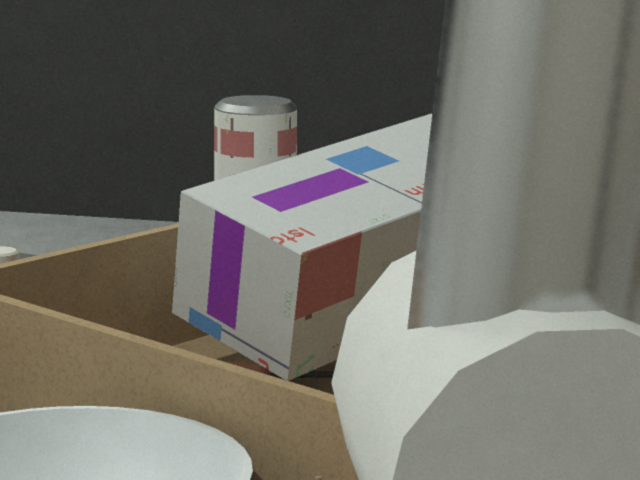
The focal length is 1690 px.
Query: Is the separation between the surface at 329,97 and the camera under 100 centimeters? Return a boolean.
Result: False
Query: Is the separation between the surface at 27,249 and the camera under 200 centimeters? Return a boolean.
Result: True
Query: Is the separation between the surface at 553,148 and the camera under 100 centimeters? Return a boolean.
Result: True
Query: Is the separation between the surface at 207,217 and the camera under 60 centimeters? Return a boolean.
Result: False
